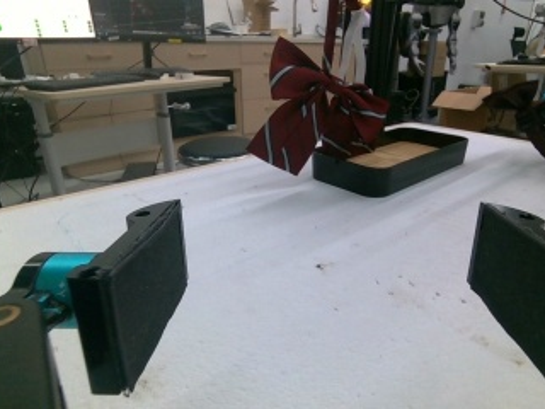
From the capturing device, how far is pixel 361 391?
15.6 centimetres

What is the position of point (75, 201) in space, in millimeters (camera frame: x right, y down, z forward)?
(-186, -2, 359)

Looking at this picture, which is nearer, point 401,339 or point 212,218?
point 401,339

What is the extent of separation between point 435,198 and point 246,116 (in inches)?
107.14

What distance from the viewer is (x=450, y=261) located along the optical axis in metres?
0.247

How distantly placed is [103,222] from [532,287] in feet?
1.023

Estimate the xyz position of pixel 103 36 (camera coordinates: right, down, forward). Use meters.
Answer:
(-0.731, -0.726, 1.629)

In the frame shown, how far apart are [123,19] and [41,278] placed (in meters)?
1.901

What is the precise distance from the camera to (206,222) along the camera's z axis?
0.313 m

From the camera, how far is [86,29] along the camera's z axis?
1.550 m

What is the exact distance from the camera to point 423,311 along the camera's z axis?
20.2cm

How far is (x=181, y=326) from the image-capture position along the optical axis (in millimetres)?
197

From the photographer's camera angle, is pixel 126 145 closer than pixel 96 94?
No

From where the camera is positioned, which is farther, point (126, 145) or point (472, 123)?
point (472, 123)

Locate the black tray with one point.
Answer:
(394,161)

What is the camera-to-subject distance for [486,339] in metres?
0.180

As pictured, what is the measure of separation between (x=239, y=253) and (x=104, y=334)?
19.7cm

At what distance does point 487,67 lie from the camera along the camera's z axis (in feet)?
6.136
